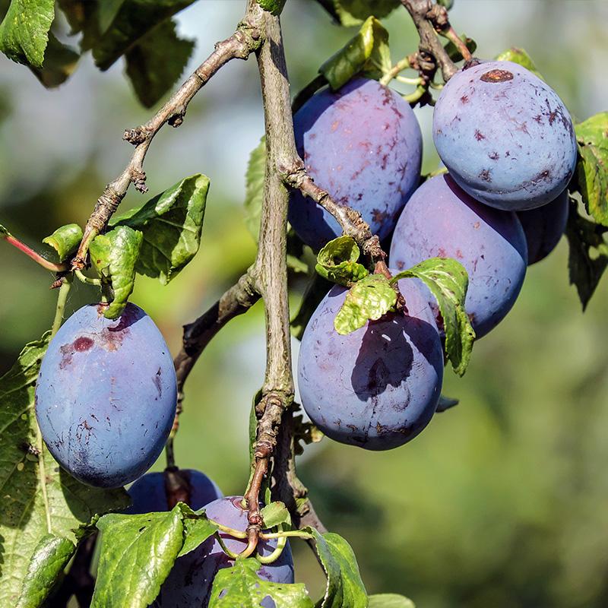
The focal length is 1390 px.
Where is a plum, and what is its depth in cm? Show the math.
Position in the image: (106, 396)
Edges: (101, 486), (102, 306)
Span in the image = √((102 - 101)² + (486 - 306)²) = 180 px
Actual span ≈ 4.5 cm
Depth = focal length × actual span / span in the image = 1390 × 4.5 / 180 = 34.8 cm
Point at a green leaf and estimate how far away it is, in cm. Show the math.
Position in the image: (448, 303)
Edges: (433, 258), (465, 370)
Span in the image = √((465 - 433)² + (370 - 258)²) = 116 px
Actual span ≈ 2.9 cm
Depth = focal length × actual span / span in the image = 1390 × 2.9 / 116 = 34.8 cm
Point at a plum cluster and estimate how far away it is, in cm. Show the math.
Position in the image: (420, 225)
Edges: (338, 441), (499, 64)
Span in the image = √((499 - 338)² + (441 - 64)²) = 410 px
Actual span ≈ 11.5 cm
Depth = focal length × actual span / span in the image = 1390 × 11.5 / 410 = 39.0 cm
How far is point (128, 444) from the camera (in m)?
0.349
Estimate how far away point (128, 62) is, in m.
0.506
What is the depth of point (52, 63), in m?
0.485
